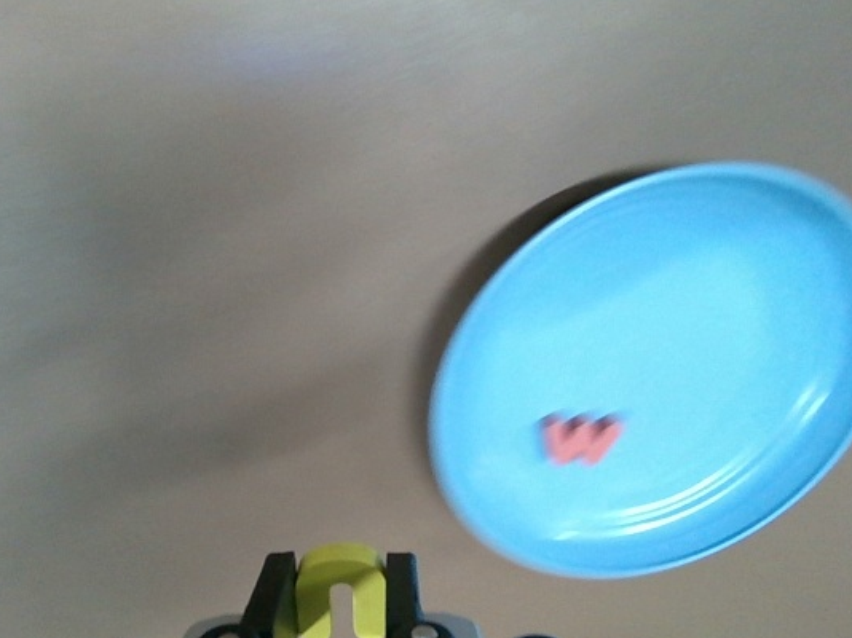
Prompt: To get the yellow lower-case letter at (342, 563) over to the red letter at (581, 441), would it have to go right or left in the image?
Response: right

Prompt: Camera-relative depth: does the yellow lower-case letter at (342, 563) move closer or farther to get to the red letter at (581, 441)?
Response: farther

Prompt: Horizontally in the photo, is the path from the blue plate at (698, 292) to the yellow lower-case letter at (342, 563) to the right or to the left?
Response: left

Prompt: Does sliding the blue plate at (698, 292) across to the yellow lower-case letter at (342, 563) bring it closer to the camera or take it farther from the camera?
Response: closer

Prompt: Say whether the red letter at (581, 441) appears up or down from the blue plate at (698, 292) in the image.
Response: down

Prompt: In the image, to move the yellow lower-case letter at (342, 563) to the red letter at (581, 441), is the direction down or up?
Response: up

